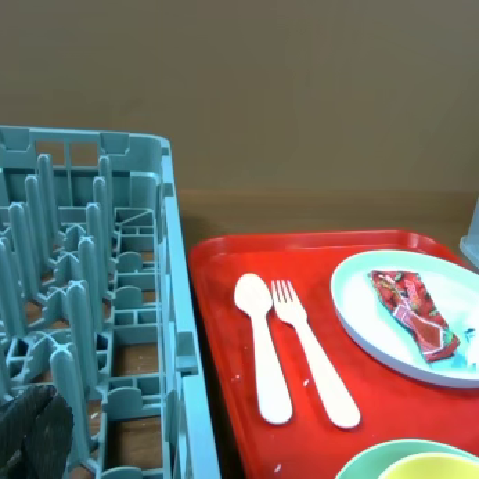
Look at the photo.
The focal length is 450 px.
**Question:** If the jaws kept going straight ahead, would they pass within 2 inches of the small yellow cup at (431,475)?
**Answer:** no

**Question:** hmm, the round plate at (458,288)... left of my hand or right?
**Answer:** right

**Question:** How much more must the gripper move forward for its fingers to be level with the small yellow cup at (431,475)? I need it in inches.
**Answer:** 2.3 inches

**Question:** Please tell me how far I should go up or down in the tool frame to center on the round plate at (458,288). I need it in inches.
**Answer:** 6.6 inches down

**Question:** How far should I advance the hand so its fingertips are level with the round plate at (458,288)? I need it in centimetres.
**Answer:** 32.9 centimetres

